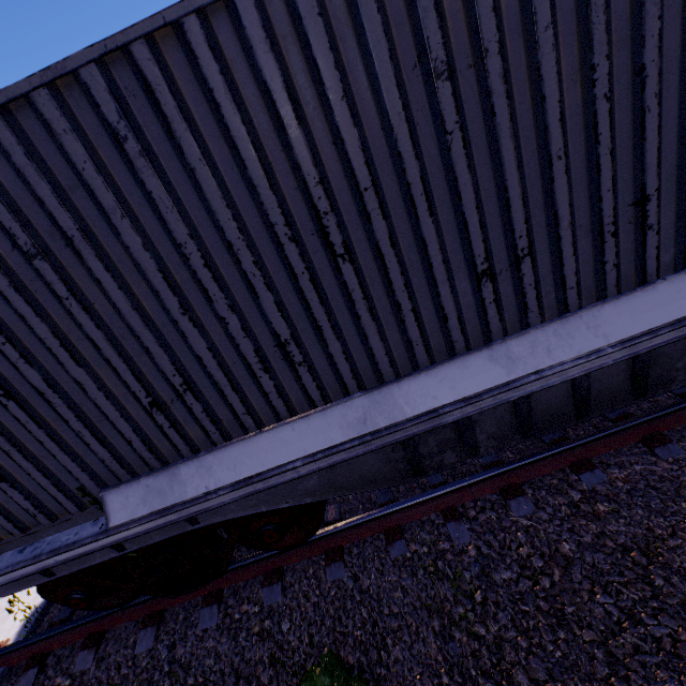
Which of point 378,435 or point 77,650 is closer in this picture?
point 378,435

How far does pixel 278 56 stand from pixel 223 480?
2.72 meters

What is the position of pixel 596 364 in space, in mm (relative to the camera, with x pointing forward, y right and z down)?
(2420, 1788, 155)

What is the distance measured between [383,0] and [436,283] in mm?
1496

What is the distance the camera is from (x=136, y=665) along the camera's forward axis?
10.7ft

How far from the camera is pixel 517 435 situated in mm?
2795

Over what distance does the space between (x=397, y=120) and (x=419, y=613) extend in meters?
3.54

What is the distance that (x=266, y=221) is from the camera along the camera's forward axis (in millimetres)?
2062

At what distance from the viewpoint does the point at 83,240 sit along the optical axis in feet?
6.60

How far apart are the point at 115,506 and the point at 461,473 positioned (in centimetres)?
322

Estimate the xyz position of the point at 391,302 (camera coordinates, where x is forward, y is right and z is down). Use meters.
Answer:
(2.35, 0.33, -0.27)

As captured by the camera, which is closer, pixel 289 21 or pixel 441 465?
pixel 289 21

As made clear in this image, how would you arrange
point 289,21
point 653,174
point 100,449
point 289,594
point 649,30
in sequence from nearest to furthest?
point 289,21
point 649,30
point 653,174
point 100,449
point 289,594

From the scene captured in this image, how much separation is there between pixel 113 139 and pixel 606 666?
169 inches

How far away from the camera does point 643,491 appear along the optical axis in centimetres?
289

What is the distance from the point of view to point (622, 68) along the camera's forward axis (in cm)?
191

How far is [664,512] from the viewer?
2.72 meters

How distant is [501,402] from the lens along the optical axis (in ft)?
8.09

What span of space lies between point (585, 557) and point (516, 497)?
628mm

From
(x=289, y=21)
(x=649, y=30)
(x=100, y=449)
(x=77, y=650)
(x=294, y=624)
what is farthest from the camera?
(x=77, y=650)

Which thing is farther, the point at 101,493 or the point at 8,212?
the point at 101,493

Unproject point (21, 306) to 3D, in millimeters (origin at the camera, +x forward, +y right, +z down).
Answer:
(2133, -1996, -230)

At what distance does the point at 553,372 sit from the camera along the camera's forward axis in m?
2.40
